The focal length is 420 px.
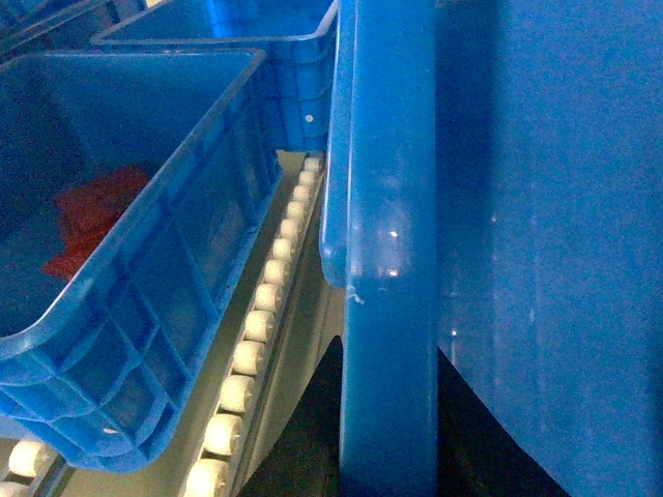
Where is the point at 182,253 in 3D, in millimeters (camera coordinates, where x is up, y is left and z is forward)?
(4, 126, 333)

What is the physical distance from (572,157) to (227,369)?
1.063 feet

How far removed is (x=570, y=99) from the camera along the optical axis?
238 mm

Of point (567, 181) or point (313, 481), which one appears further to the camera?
point (567, 181)

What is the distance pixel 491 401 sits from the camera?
0.20m

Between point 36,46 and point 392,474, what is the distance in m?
0.79

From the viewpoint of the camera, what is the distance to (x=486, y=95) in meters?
0.25

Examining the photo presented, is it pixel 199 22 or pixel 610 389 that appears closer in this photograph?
pixel 610 389

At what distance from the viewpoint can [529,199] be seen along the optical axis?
226 millimetres

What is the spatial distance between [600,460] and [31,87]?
0.69m

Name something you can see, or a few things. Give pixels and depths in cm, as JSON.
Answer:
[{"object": "carried crate", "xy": [388, 260], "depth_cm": 6.9}]

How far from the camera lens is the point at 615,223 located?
220 millimetres

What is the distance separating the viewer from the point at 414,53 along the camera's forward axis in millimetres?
80

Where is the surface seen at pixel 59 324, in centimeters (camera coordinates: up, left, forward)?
(-3.3, 14.1, 20.8)

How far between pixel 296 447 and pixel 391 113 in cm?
6.0

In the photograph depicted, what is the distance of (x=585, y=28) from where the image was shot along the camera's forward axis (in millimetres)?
254

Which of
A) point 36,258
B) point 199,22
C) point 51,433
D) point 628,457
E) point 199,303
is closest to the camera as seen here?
point 628,457

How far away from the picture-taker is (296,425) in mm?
70
